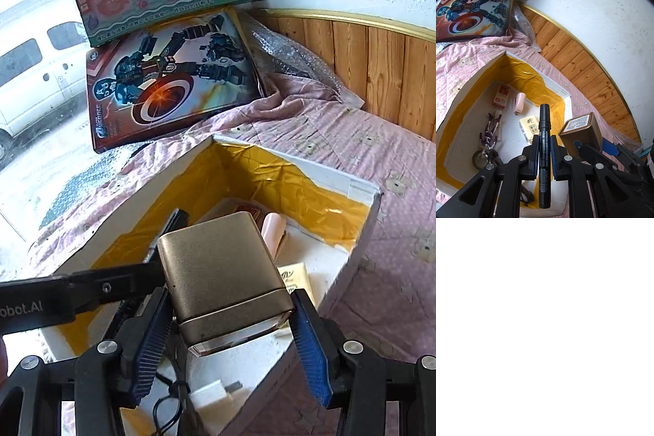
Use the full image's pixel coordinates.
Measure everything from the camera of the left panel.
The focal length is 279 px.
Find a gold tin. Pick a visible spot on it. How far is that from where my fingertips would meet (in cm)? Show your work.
Where the fingertips would meet: at (232, 301), depth ≈ 12.9 cm
Gold tin: at (225, 273), depth ≈ 11.3 cm
Forward = object depth - fingertip depth = 11.3 - 12.9 = -1.6 cm
Right of the fingertips ≈ -0.3 cm
Down from the fingertips ≈ -1.7 cm
Straight-line distance = sqrt(forward^2 + right^2 + down^2) = sqrt((-1.6)^2 + (-0.3)^2 + (-1.7)^2) = 2.4 cm
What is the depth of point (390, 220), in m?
0.342
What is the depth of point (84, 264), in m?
0.273
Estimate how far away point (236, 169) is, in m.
0.364
